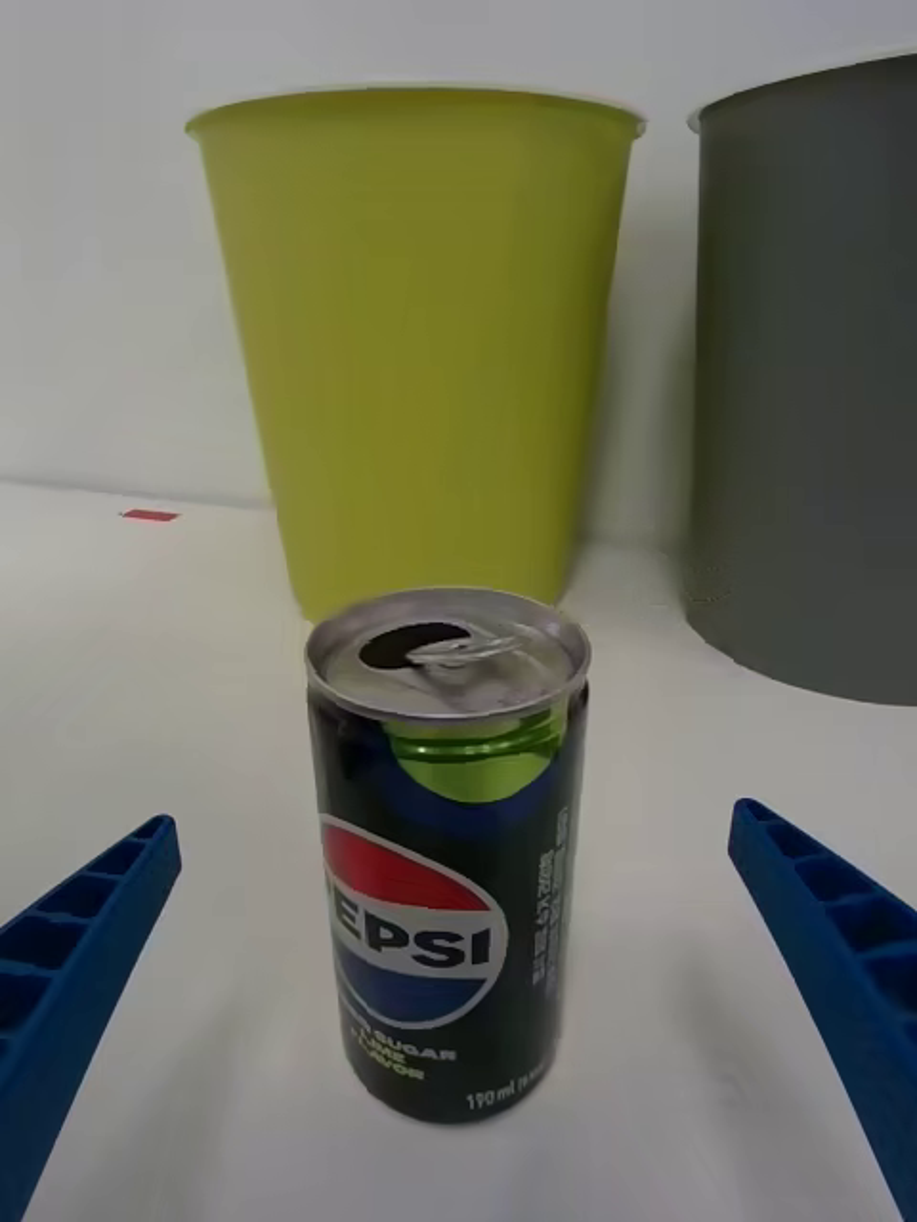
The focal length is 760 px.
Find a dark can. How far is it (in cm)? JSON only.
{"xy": [447, 862], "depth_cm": 12.7}
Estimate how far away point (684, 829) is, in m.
0.243
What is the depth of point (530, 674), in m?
0.130
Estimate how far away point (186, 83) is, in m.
0.469
